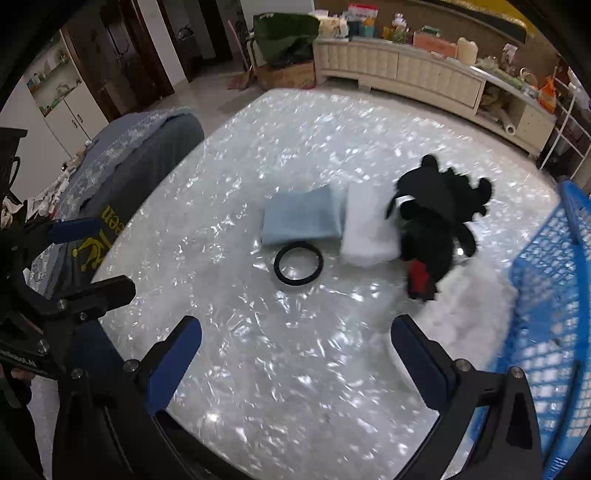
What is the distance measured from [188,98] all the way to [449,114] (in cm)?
224.4

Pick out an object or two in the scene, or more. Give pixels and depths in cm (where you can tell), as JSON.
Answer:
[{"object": "folded light-blue cloth", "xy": [301, 219], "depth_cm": 23.3}, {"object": "fluffy white cloth", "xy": [469, 306], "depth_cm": 15.4}, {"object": "folded white cloth", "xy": [367, 230], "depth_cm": 20.6}, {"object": "blue basket", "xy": [550, 332]}, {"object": "black ring", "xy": [298, 263]}]

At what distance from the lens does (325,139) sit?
0.311 meters

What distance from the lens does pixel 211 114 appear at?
1325 millimetres

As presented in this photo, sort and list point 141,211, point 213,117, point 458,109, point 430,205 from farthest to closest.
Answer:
point 213,117
point 458,109
point 141,211
point 430,205

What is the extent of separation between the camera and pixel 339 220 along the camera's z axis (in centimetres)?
21.9

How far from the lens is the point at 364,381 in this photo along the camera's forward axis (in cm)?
16.3

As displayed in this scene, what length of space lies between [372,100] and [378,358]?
146.5cm

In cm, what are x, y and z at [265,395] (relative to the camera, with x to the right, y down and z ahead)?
(-2.8, 12.6, 16.8)

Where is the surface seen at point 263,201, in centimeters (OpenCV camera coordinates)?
(-3.9, -6.0, 26.7)

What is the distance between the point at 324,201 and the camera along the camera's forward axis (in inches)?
9.23

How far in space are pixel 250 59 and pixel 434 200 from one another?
6.300ft

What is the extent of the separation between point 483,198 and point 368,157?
16.6cm

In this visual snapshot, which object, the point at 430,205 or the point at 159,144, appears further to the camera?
the point at 159,144

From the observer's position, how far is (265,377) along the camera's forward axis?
0.578 ft

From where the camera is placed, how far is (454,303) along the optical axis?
0.159 metres

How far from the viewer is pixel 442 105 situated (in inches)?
38.81

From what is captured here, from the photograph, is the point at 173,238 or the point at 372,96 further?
the point at 372,96
